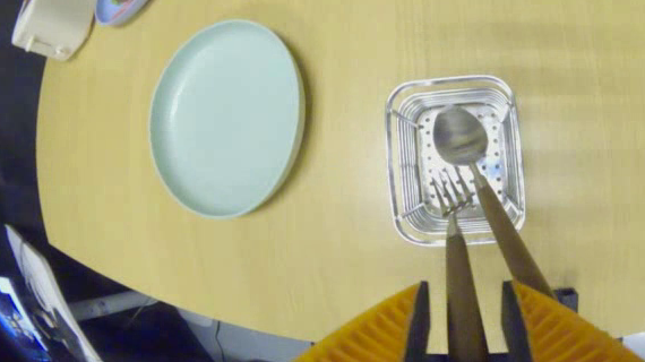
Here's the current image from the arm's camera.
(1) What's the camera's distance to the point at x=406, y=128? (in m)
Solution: about 0.299 m
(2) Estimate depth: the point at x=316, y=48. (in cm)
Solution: about 33.6 cm
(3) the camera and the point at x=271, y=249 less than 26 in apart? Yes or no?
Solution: yes
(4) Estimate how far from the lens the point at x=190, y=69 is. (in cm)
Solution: about 38.6 cm
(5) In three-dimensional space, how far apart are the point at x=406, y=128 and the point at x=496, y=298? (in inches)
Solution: about 7.3 in
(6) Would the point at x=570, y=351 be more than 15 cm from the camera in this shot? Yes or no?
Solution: no
